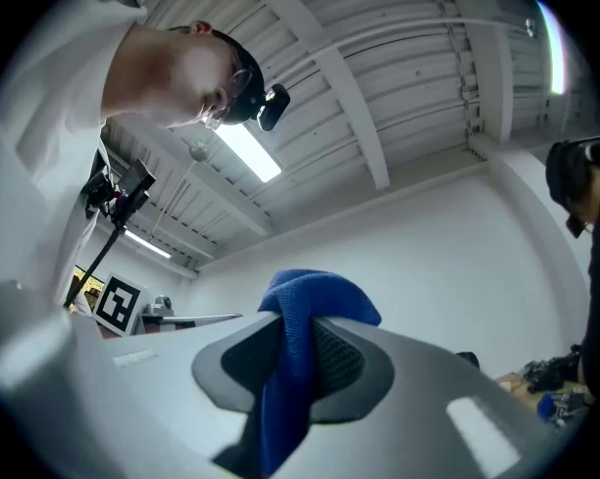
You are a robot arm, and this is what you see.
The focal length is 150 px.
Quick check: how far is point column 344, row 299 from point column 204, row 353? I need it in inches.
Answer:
3.6in
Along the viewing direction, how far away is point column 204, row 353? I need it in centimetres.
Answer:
4.5cm
